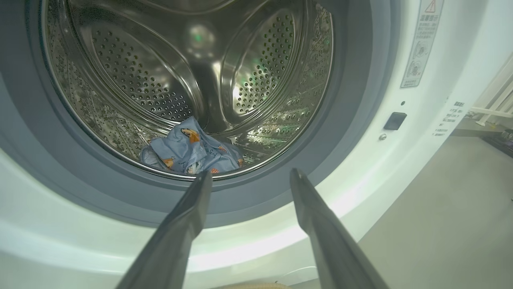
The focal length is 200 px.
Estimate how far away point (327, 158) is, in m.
0.241
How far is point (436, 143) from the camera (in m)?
0.244
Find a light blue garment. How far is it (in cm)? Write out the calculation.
Pixel: (187, 151)
Edges: (151, 139), (239, 152)
Size in the image = √((239 − 151)² + (152 − 139)²) = 89 px
Physical size ≈ 16.7 cm
Depth = focal length × physical size ÷ size in the image = 200 × 16.7 ÷ 89 = 37.5 cm
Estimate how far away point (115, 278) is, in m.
0.231
